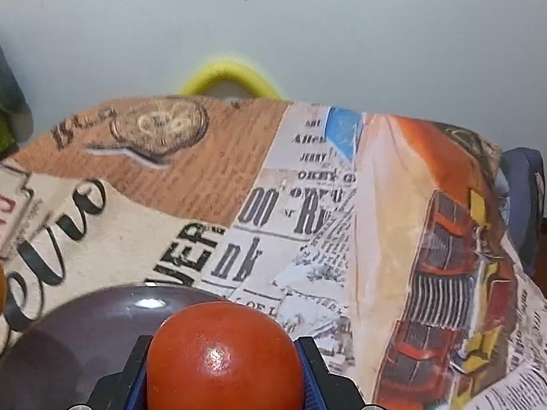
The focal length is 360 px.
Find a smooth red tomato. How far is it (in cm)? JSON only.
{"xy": [225, 376], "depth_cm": 8.4}
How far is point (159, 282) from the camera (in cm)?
29.6
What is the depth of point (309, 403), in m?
0.089
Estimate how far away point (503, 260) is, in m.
0.258
